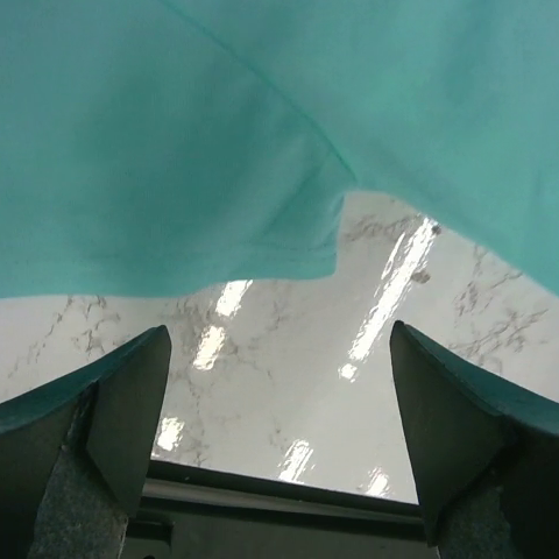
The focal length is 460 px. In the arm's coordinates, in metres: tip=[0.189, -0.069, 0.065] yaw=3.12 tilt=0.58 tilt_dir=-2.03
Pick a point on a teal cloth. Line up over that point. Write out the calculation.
Teal cloth: pixel (101, 146)
Going straight down, the gripper lands at: (242, 277)
Error right in the picture ~ -0.051 m
Error up in the picture ~ 0.058 m
Picture right, in the arm's axes = (cos(yaw), sin(yaw)) = (cos(3.12), sin(3.12)) = (-1.000, 0.022)
Picture up, in the arm's axes = (-sin(yaw), cos(yaw)) = (-0.022, -1.000)
Move = error right * picture right + error up * picture up = -0.051 * (-1.000, 0.022) + 0.058 * (-0.022, -1.000) = (0.050, -0.059) m
Goal = tip + move = (0.189, -0.069) + (0.050, -0.059) = (0.239, -0.128) m
Distance to move = sqrt(0.050**2 + (-0.059)**2) = 0.077 m
Lined up to begin with (within 0.02 m)? 0.077 >= 0.02, so no
